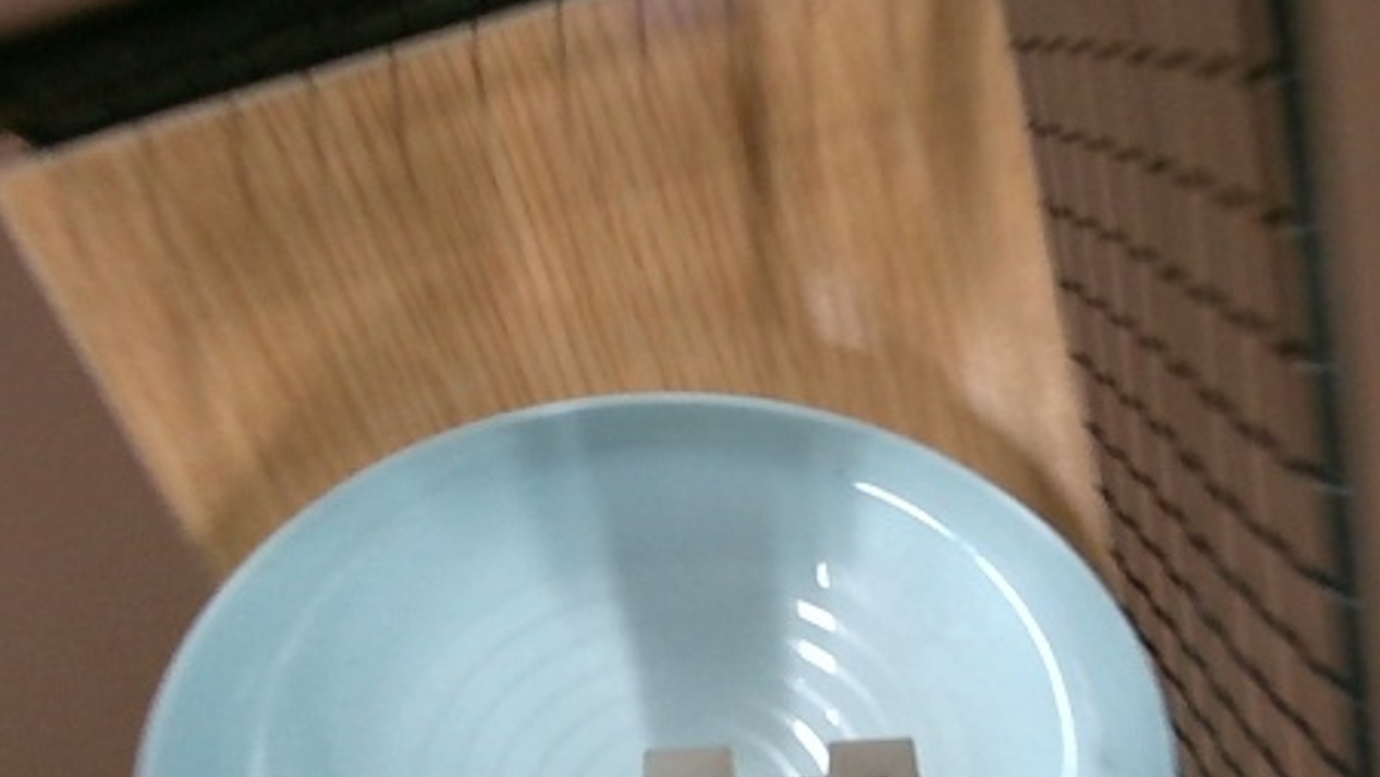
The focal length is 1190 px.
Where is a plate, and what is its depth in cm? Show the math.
Position in the image: (405, 717)
Edge pixels: (139, 774), (1152, 671)
Apparent size = √((1152 − 139)² + (774 − 671)²) = 1018 px
Real size ≈ 17.1 cm
Distance from the camera = focal length × real size / apparent size = 1190 × 17.1 / 1018 = 20.0 cm
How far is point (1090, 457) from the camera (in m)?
0.21
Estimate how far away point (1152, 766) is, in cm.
22.0
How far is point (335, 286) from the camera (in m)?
0.19
